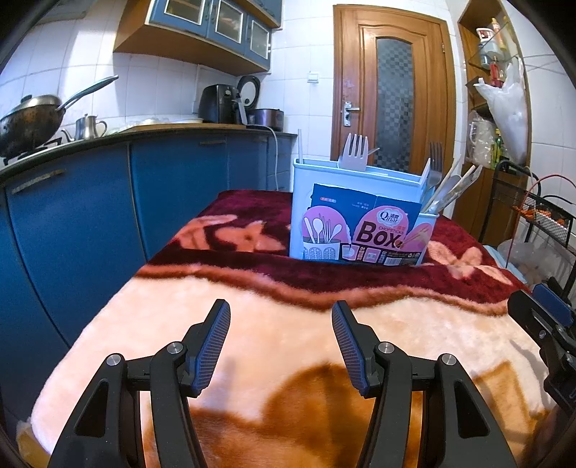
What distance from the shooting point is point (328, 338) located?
6.24 inches

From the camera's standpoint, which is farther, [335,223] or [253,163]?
[253,163]

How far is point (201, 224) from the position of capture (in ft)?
1.136

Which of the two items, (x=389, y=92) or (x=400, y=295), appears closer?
(x=400, y=295)

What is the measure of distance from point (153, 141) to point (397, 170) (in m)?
1.402

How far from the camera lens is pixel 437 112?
3.286 feet

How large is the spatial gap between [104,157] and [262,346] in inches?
23.21

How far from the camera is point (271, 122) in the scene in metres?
1.291

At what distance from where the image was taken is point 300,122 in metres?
1.424

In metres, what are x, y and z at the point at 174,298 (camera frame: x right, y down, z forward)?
(-0.104, 0.050, 0.190)

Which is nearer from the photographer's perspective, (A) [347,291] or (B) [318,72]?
(A) [347,291]

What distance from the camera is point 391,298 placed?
0.197 meters

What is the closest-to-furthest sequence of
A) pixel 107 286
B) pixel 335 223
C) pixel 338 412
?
pixel 338 412, pixel 335 223, pixel 107 286

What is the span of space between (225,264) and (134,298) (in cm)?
11.0

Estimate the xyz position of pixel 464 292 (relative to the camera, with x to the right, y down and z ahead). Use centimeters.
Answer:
(22.0, 5.6, 19.8)

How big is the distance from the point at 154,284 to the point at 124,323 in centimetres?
6.1

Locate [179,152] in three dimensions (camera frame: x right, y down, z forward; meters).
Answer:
(-0.348, -0.311, 0.637)

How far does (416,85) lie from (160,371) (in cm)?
170.6

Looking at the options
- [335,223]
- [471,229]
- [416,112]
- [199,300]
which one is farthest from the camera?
[416,112]

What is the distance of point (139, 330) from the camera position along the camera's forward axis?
0.149 meters

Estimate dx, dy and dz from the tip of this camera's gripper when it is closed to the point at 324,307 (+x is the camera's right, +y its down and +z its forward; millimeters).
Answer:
(37, 20, 59)

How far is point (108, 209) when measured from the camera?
1.486 ft

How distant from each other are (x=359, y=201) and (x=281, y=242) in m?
0.138

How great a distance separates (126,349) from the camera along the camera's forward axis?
129mm

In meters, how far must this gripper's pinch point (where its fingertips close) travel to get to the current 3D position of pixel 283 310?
0.059

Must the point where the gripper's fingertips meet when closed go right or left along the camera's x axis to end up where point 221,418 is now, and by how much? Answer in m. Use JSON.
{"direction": "left", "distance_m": 0.036}

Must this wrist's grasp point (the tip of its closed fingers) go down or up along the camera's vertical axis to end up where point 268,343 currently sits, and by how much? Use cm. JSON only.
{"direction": "down", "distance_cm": 3.7}
